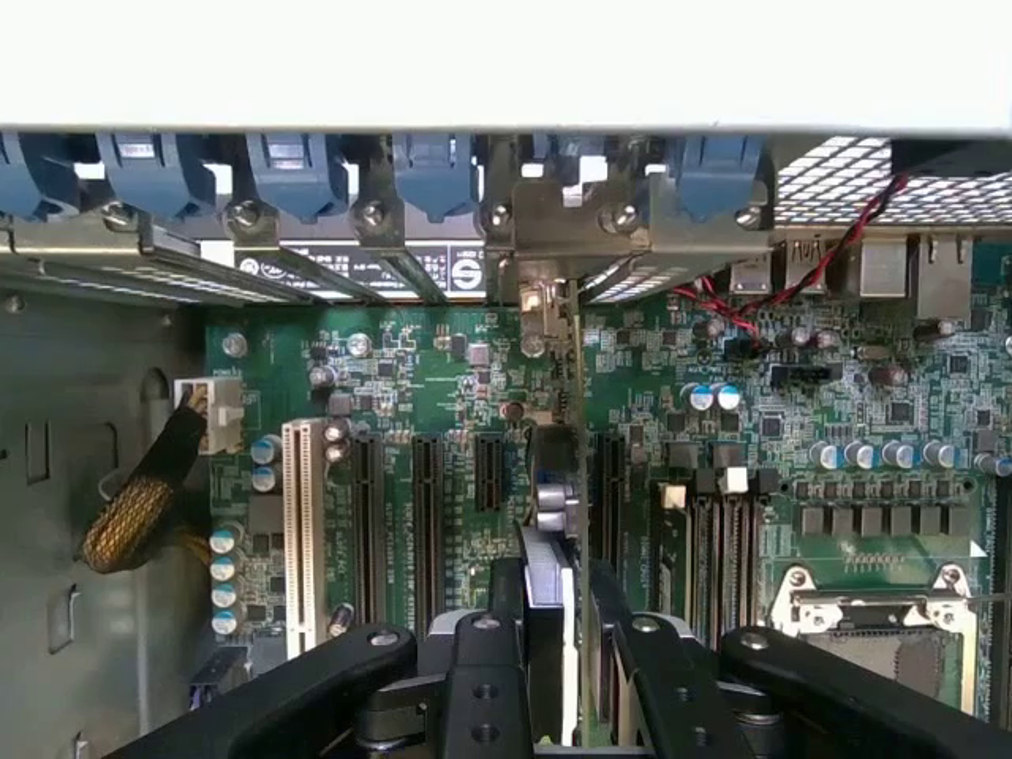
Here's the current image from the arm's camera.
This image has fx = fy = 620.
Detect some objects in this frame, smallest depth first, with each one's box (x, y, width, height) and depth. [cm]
- blue plastic clip: [0, 133, 81, 88]; 8.7 cm
- blue plastic clip: [96, 133, 119, 85]; 8.7 cm
- blue plastic clip: [247, 133, 101, 90]; 8.8 cm
- blue plastic clip: [394, 133, 84, 90]; 8.8 cm
- blue plastic clip: [667, 136, 97, 85]; 8.9 cm
- blue plastic clip: [533, 133, 71, 54]; 9.8 cm
- green computer motherboard: [207, 272, 805, 444]; 21.5 cm

